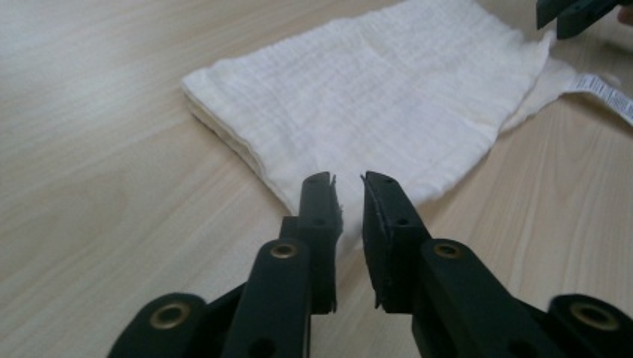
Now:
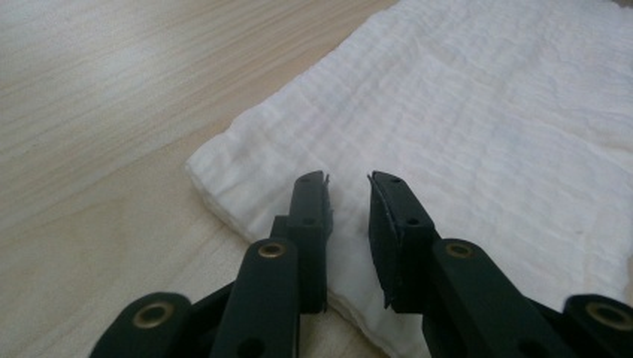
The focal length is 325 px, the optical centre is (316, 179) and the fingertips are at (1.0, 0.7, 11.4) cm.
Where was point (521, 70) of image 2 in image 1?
[437, 72]
